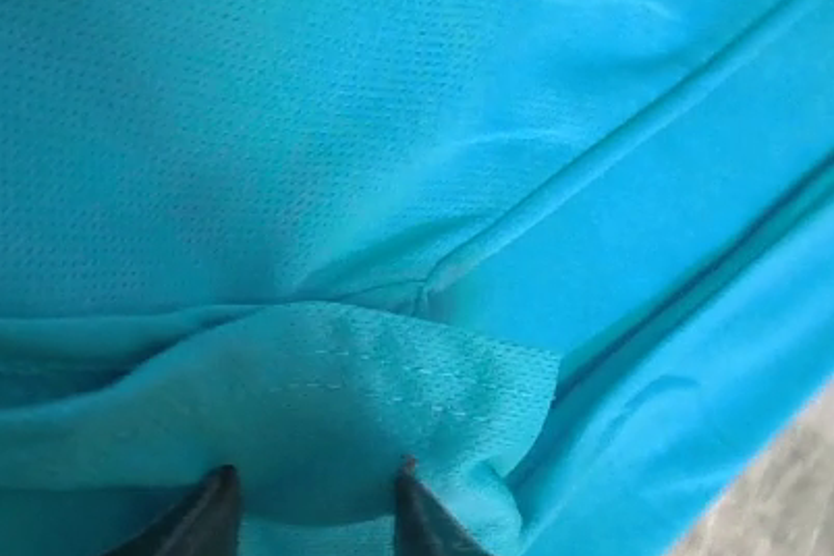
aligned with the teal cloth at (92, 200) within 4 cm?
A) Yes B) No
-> B)
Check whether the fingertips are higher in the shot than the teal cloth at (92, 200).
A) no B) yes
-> A)
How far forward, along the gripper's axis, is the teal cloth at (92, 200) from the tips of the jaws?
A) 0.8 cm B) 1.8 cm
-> B)
